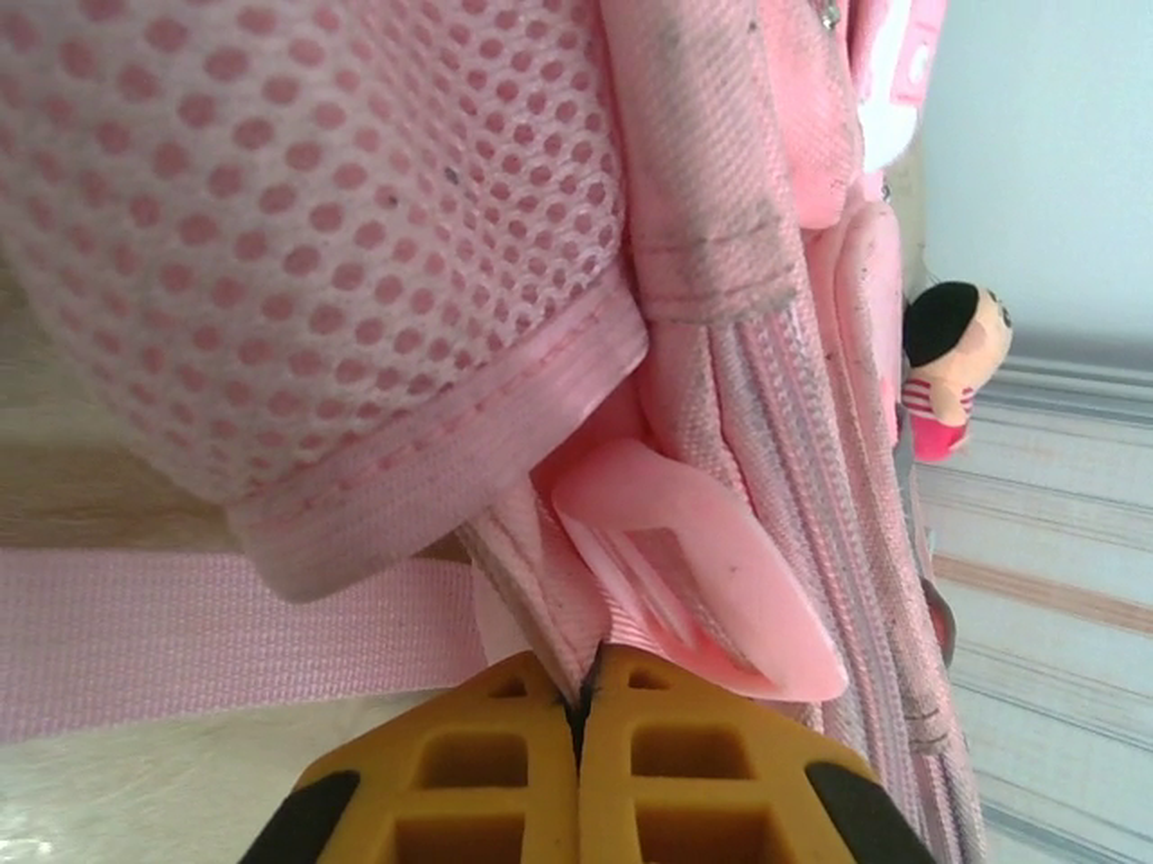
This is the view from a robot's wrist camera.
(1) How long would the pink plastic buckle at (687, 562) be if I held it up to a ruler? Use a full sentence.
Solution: Taking its longest dimension, the pink plastic buckle at (687, 562) measures about 4.1 cm.
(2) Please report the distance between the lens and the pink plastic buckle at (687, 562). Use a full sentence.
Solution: The z-distance from the camera to the pink plastic buckle at (687, 562) is 8.8 cm.
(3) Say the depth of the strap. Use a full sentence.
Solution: From where the picture was taken, the strap is about 11.7 cm away.
